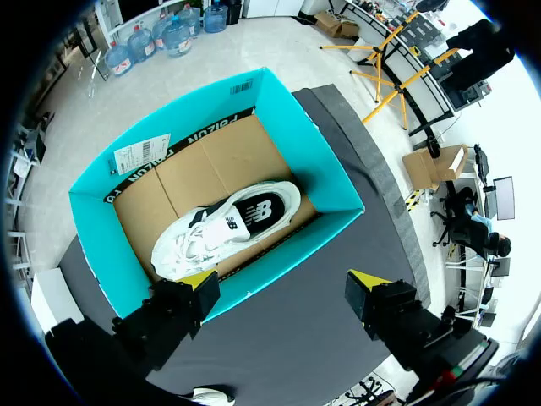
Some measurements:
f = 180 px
how much farther is point (396, 95) compared to the shoebox at (325, 165)
(in centimeters) Just the number.
144.5
From the camera's point of view, how much farther is point (152, 91) than point (364, 269) in centimeters? Just the number.
54.8
I'd like the distance from the camera to point (177, 225). (in centimeters) Just the number.
26.9
Has point (227, 176) got more than 50 cm of space between it and the camera?
no
Need depth of point (278, 327) from the camera. (in centimeters) Just the number.
34.5
How much distance separates the camera from point (314, 246) in centimeters? Just the number.
22.3
How much distance lies between the shoebox at (325, 165) and point (227, 176), point to point in centimeters? Just the number.
19.5
what is distance between point (177, 225) and point (364, 269)
(in centimeters) Just the number.
44.5
